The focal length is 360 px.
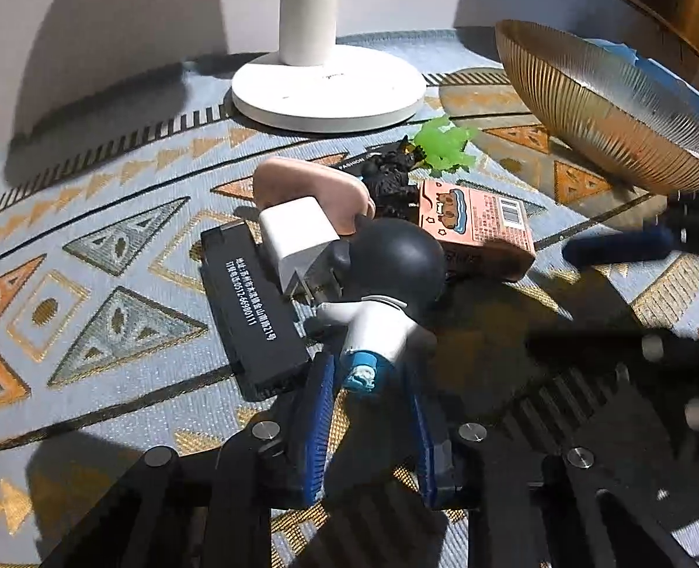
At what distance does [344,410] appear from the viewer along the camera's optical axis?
0.408ft

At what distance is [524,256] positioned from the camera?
14.7 centimetres

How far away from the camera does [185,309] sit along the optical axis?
0.473ft

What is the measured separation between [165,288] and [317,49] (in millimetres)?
225

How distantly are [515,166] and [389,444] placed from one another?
0.199m

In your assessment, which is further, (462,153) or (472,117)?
(472,117)

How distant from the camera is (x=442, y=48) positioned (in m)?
0.348

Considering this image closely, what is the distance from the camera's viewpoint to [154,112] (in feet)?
0.793

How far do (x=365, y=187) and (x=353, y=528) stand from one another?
0.132 m

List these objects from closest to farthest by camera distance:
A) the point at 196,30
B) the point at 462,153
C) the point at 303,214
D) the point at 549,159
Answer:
the point at 303,214 < the point at 462,153 < the point at 549,159 < the point at 196,30

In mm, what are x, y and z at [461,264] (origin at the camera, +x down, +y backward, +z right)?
(-9, -157, 51)

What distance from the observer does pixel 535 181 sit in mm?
212

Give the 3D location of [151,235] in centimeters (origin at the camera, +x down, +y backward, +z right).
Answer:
(-2.4, -16.7, -10.5)

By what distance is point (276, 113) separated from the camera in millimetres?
211

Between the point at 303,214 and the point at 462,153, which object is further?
the point at 462,153

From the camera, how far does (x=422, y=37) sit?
341 millimetres

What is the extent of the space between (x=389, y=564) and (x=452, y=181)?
197mm

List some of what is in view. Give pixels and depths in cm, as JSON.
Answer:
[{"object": "pink printed carton", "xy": [473, 229], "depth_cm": 15.3}, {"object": "ribbed gold bowl", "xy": [616, 115], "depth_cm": 15.2}, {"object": "pink oval case", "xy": [313, 191], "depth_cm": 15.2}, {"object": "figurine", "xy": [386, 290], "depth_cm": 12.9}, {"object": "white charger plug", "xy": [298, 240], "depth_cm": 13.5}]
